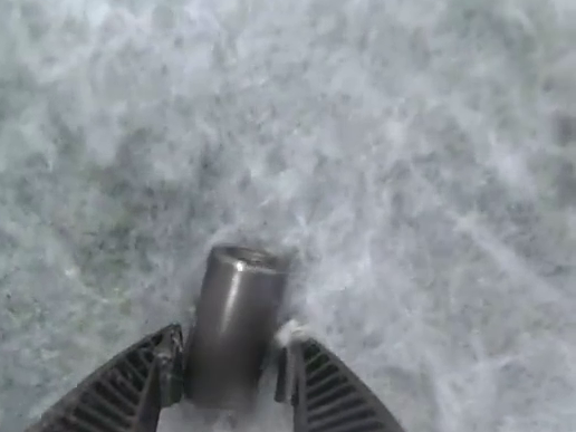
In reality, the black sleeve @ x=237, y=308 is 1.9 cm wide.
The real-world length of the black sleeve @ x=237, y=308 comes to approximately 4.0 cm.
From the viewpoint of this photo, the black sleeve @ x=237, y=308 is 11.7 cm away.
